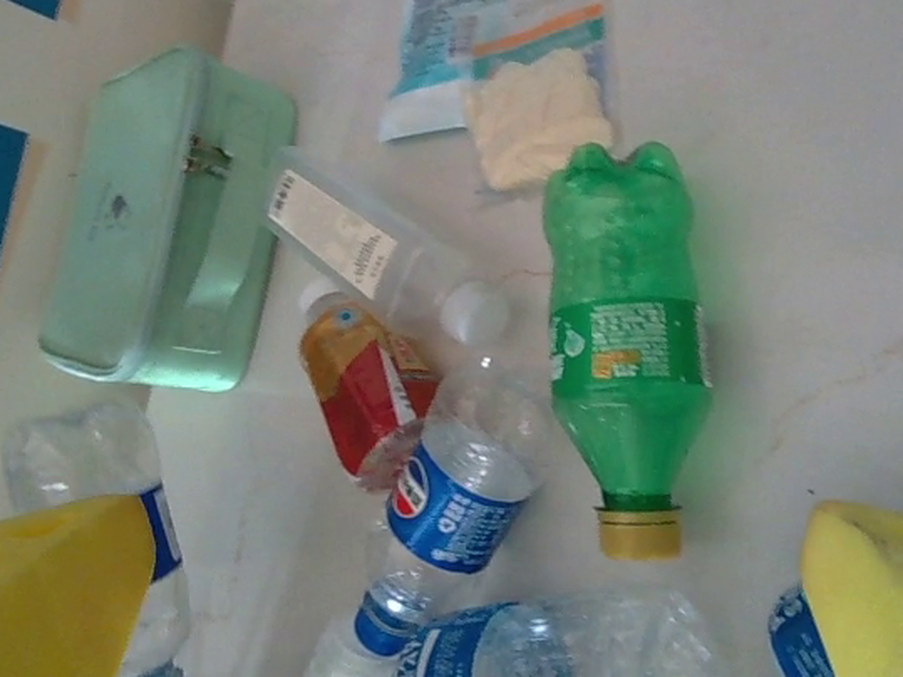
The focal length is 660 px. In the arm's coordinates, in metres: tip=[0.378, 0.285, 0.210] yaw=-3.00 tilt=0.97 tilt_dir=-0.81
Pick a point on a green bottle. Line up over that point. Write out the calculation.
Green bottle: pixel (622, 346)
Spot straight below the gripper: (822, 500)
Offset right in the image ≈ -0.046 m
Offset up in the image ≈ 0.053 m
Image right, in the arm's axes = (cos(yaw), sin(yaw)) = (cos(-3.00), sin(-3.00)) = (-0.990, -0.141)
Image up, in the arm's axes = (-sin(yaw), cos(yaw)) = (0.141, -0.990)
Move = offset right × image right + offset up × image up = -0.046 × (-0.990, -0.141) + 0.053 × (0.141, -0.990) = (0.053, -0.046) m
New position = tip + move = (0.378, 0.285) + (0.053, -0.046) = (0.431, 0.239) m
Distance to move = √(0.053² + (-0.046)²) = 0.070 m
Already lined up (within 0.02 m)? 0.070 ≥ 0.02, so no
